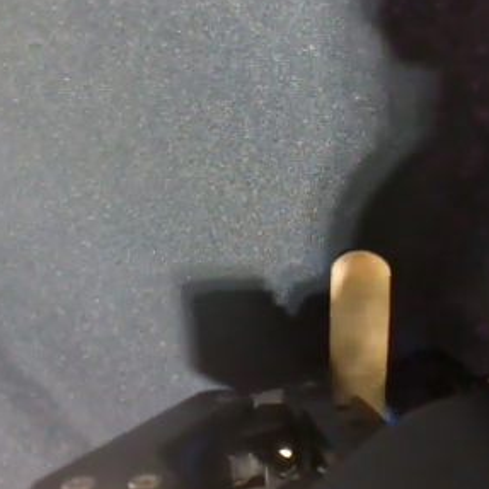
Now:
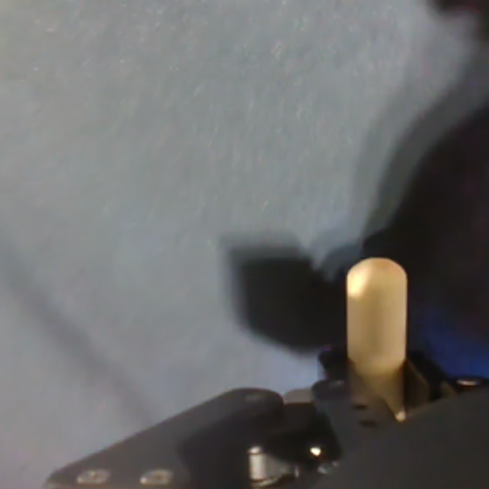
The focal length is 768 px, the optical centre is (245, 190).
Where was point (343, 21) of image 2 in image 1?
[352, 43]
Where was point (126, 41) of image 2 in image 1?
[113, 58]
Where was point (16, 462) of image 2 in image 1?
out of view
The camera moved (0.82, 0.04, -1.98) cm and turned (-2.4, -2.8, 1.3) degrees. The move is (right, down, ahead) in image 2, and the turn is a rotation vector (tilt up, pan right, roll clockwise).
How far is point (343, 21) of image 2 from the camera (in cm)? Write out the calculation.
In image 1: (352, 43)
Lens distortion: small
Without the rotation = (352, 43) rotated by (2.4, 2.8, -1.3) degrees = (388, 5)
Disparity in x = 388 - 343 = 45 px
Pixels from centre = 388 - 245 = 143 px
Depth = (focal length * move right - pixels from centre * move ahead) / disparity = (768 * 0.82 - 143 * (-1.98)) / 45 = (629.76 - (-283.14)) / 45 = 912.9 / 45 = 20.3 cm
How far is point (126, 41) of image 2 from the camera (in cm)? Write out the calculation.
In image 1: (113, 58)
Lens distortion: small
Without the rotation = (113, 58) rotated by (2.4, 2.8, -1.3) degrees = (147, 28)
Disparity in x = 147 - 126 = 21 px
Pixels from centre = 147 - 245 = -98 px
Depth = (focal length * move right - pixels from centre * move ahead) / disparity = (768 * 0.82 - (-98) * (-1.98)) / 21 = (629.76 - 194.04) / 21 = 435.72 / 21 = 20.7 cm
